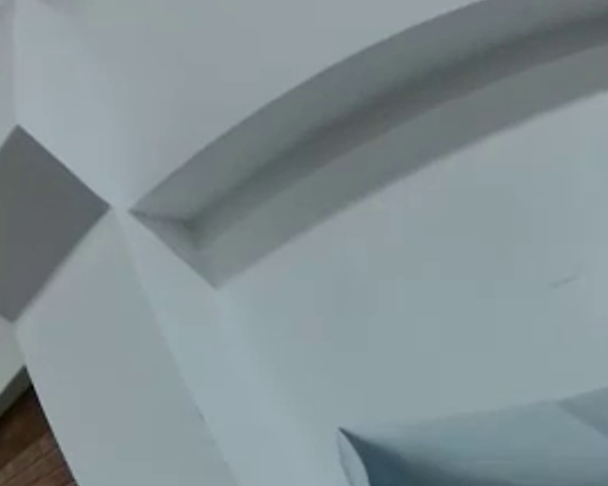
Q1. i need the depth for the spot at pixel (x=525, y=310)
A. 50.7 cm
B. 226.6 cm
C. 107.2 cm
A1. A. 50.7 cm

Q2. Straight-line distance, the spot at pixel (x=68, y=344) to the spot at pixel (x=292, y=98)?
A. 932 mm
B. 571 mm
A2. B. 571 mm

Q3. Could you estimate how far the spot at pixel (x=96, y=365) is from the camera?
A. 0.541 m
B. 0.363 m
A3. A. 0.541 m

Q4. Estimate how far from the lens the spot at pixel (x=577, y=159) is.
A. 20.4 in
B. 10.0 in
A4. A. 20.4 in

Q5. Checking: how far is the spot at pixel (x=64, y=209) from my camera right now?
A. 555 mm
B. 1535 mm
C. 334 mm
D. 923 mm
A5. A. 555 mm

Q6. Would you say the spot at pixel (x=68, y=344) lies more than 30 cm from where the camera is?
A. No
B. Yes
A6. B. Yes

